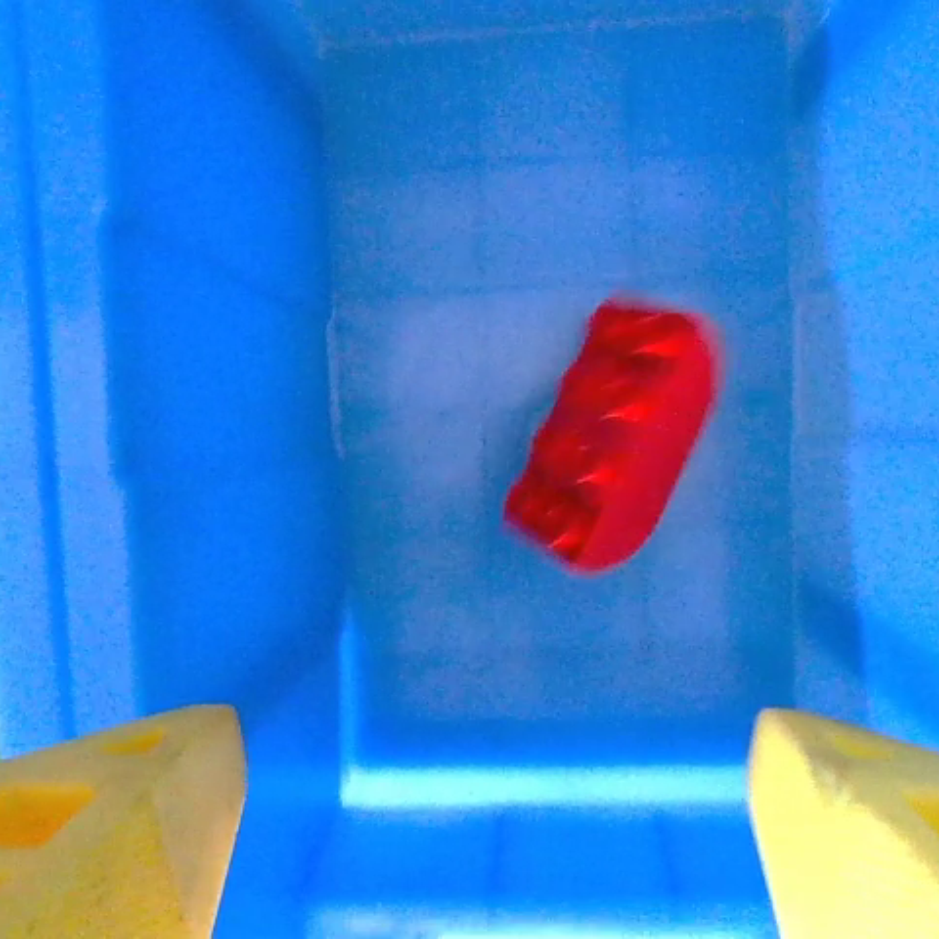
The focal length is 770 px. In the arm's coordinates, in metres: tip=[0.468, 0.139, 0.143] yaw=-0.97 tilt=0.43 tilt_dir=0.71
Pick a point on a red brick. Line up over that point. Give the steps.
Red brick: at (613, 433)
Where the gripper would land: (517, 574)
Gap right in the picture ~ 0.022 m
Gap up in the picture ~ 0.039 m
Picture right, in the arm's axes = (cos(yaw), sin(yaw)) = (cos(-0.97), sin(-0.97)) = (0.565, -0.825)
Picture up, in the arm's axes = (-sin(yaw), cos(yaw)) = (0.825, 0.565)
Move = gap right * picture right + gap up * picture up = 0.022 * (0.565, -0.825) + 0.039 * (0.825, 0.565) = (0.045, 0.004) m
Target = tip + move = (0.468, 0.139) + (0.045, 0.004) = (0.513, 0.143) m
Distance to move = sqrt(0.045**2 + 0.004**2) = 0.045 m
Lined up before the move (within 0.02 m)? 0.045 >= 0.02, so no
